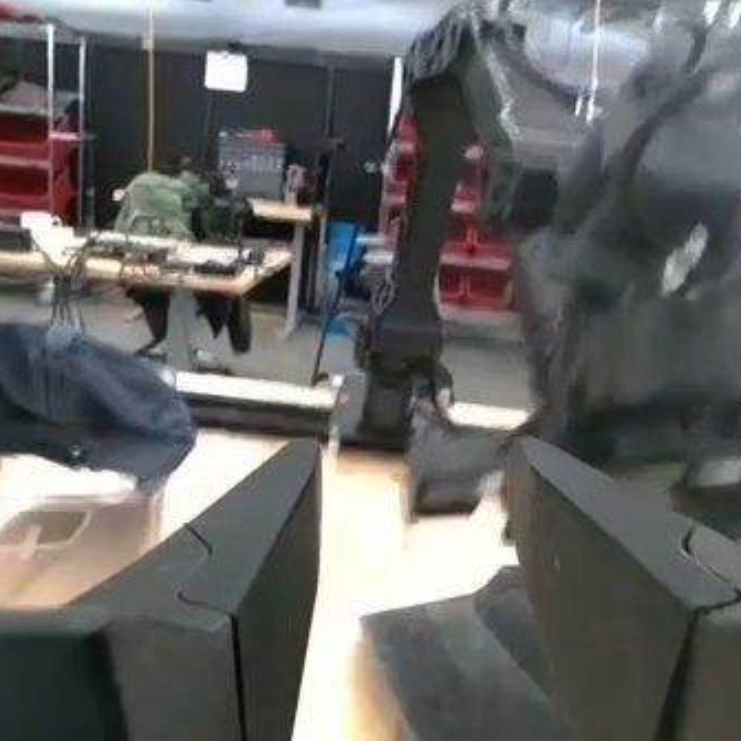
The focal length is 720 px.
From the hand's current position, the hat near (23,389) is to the left.
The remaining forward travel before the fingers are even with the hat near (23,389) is 35.3 cm.
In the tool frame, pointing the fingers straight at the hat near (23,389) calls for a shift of 23.9 cm left and 13.6 cm down.
